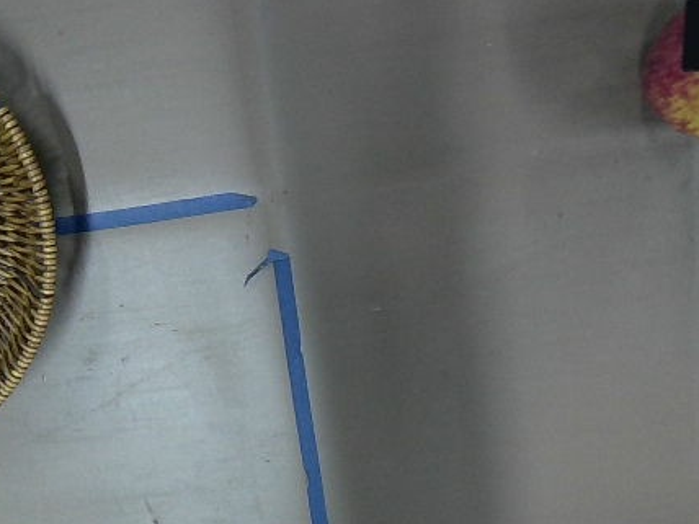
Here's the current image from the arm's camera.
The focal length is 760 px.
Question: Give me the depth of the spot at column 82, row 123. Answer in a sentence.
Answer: Its depth is about 40.4 cm.

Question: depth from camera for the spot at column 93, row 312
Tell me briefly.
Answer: Depth: 42.3 cm.

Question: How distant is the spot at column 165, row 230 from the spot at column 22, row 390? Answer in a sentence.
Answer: That's roughly 12.9 cm.

